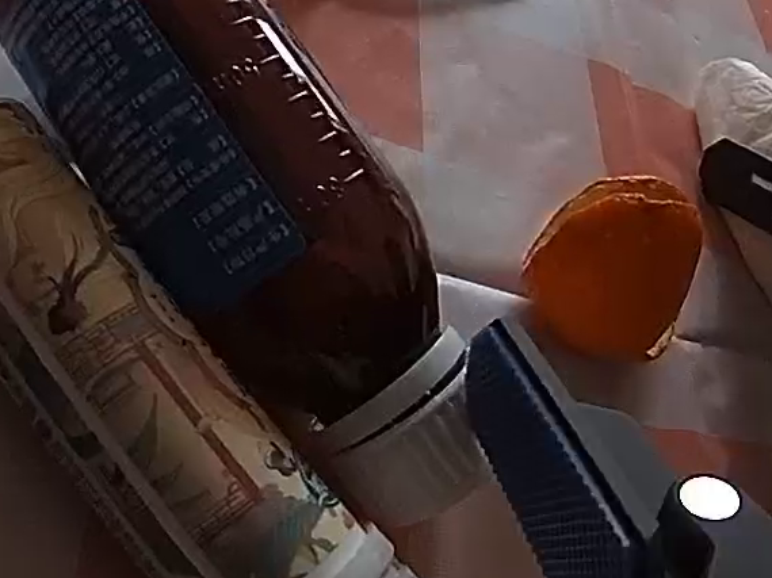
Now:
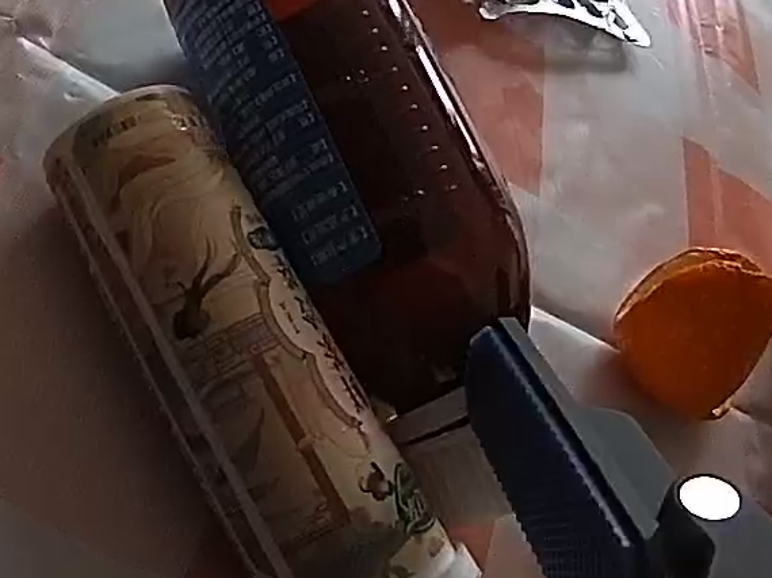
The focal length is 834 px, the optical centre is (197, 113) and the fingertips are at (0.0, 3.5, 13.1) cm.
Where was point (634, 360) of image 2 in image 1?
[548, 311]
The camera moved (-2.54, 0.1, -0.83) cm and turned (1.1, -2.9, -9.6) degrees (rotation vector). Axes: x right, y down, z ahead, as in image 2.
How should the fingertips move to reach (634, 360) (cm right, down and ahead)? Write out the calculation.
In image 1: (548, 311)
Lens distortion: too large to triangulate
Estimated depth ≈ 16.2 cm
Right of the camera ≈ 9.8 cm
Down from the camera ≈ 5.5 cm
Offset = (right, down, depth) - fingertips = (9.8, 5.5, 16.2) - (0.0, 3.5, 13.1) = (9.8, 2.0, 3.1) cm
Is that point where the fingertips would close? no
